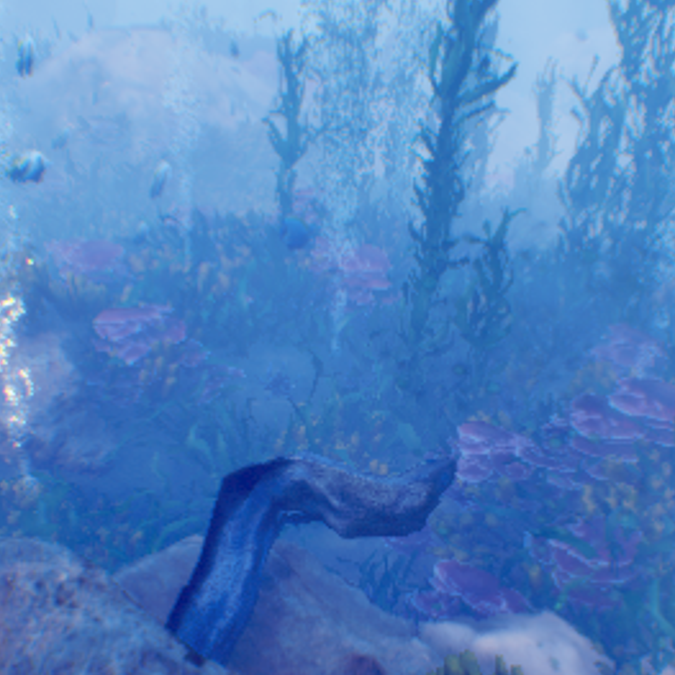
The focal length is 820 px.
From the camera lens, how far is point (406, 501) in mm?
6509

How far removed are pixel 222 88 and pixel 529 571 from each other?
61.8ft

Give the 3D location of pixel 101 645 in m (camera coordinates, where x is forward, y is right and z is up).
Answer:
(4.93, -1.46, -1.92)

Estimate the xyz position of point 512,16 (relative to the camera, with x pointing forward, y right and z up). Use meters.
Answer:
(42.98, 8.72, 15.32)

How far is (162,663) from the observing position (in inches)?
191

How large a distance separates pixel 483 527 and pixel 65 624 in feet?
18.5

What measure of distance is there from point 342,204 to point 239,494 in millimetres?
8448

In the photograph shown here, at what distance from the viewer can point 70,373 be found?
10.3 meters

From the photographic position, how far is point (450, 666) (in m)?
6.33

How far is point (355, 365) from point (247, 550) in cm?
648

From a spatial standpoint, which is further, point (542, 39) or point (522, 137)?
point (542, 39)

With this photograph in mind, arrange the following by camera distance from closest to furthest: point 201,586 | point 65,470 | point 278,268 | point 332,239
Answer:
point 201,586
point 65,470
point 278,268
point 332,239

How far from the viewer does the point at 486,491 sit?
32.4ft

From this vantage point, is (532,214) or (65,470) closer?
(65,470)

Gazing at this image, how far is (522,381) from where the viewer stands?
40.6ft

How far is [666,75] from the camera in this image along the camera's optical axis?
1216cm

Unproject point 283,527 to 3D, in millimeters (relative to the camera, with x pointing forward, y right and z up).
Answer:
(9701, -638, -2327)

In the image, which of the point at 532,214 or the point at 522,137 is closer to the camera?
the point at 532,214

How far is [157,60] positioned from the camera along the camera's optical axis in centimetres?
2351

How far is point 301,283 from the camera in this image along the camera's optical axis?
543 inches

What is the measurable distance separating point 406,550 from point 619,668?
313cm

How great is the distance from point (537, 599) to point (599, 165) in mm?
7525

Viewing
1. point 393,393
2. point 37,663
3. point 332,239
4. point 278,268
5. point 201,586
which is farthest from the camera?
point 332,239
